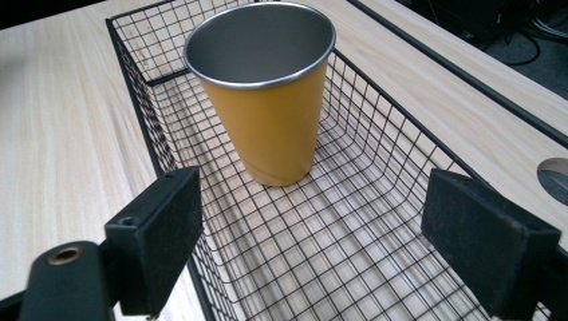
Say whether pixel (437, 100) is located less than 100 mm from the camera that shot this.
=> No
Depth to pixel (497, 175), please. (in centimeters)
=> Looks like 23.1 cm.
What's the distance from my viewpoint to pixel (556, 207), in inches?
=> Its depth is about 8.4 in.
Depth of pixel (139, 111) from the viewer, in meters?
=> Its depth is about 0.185 m.
